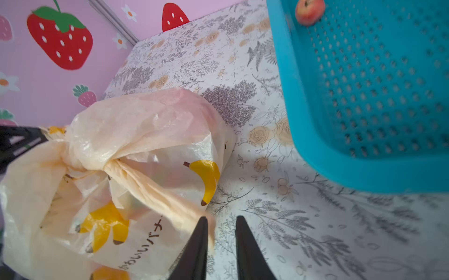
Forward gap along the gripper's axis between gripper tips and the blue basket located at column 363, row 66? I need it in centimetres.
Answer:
14.0 centimetres
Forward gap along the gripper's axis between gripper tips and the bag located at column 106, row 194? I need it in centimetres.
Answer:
4.6 centimetres
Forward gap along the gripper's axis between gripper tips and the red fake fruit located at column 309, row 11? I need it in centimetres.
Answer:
22.9 centimetres
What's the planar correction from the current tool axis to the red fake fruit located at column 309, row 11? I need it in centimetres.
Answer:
13.6 centimetres to the right; 14.0 centimetres up
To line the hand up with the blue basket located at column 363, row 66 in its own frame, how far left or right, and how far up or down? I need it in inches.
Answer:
6.8 inches to the right; 2.9 inches up
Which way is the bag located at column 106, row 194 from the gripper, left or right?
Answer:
left
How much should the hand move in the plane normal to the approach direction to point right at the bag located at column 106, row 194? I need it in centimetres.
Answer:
10.5 centimetres to the left; 2.2 centimetres down
